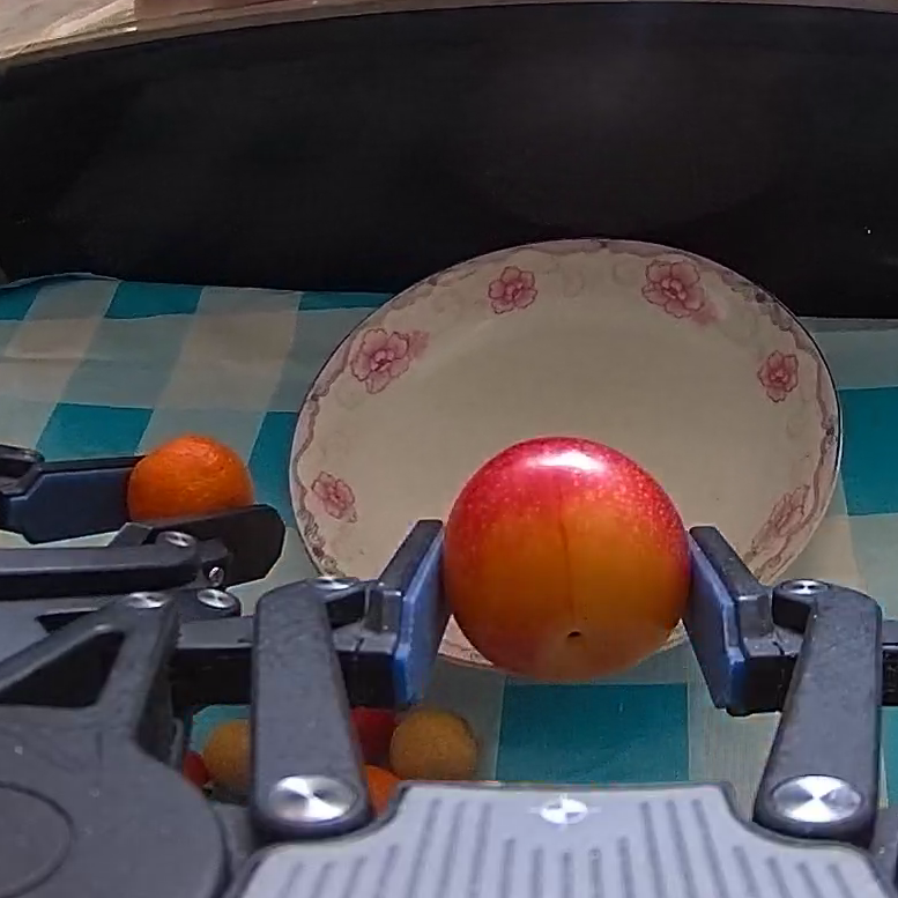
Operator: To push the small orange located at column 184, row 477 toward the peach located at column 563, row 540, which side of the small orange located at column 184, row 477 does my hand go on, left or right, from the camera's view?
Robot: left
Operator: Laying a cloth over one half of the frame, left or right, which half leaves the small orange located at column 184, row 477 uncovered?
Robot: right
